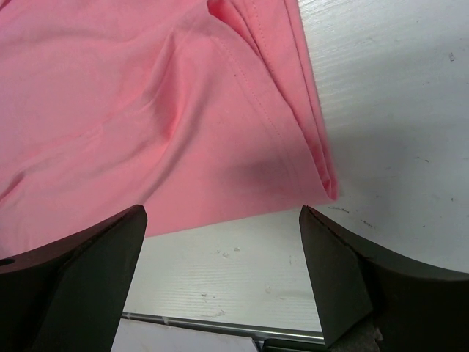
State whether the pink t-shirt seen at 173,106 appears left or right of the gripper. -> I'm going with left.
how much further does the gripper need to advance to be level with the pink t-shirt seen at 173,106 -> About 0.097 m along the axis.
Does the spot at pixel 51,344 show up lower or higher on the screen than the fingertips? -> In the picture, the spot at pixel 51,344 appears lower than the fingertips.
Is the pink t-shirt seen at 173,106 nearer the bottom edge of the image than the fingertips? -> No.
